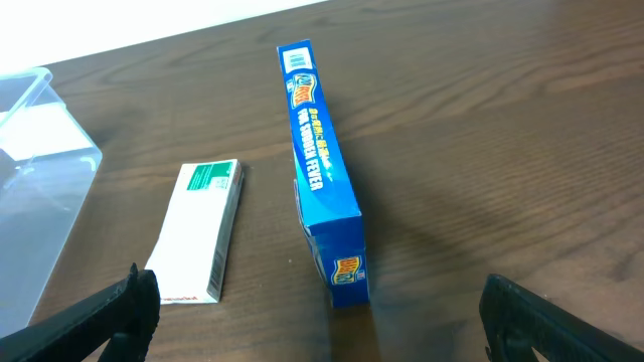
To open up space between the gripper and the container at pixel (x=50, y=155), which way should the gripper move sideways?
right

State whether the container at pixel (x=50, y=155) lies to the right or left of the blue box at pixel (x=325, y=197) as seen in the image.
left

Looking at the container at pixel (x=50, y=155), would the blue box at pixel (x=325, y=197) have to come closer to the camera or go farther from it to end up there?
farther

